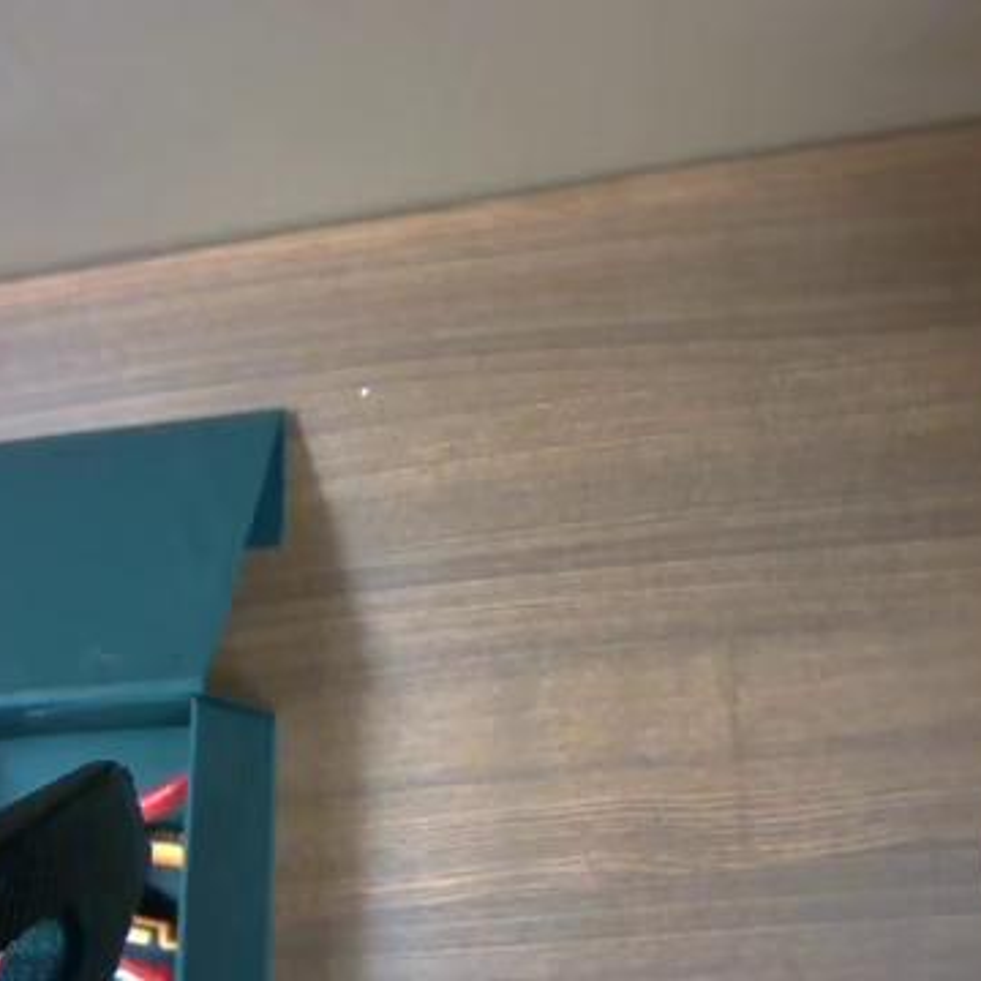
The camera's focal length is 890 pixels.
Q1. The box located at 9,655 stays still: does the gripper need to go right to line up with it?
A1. No

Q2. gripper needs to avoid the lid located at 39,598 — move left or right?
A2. right

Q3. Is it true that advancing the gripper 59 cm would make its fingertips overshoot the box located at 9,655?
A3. Yes

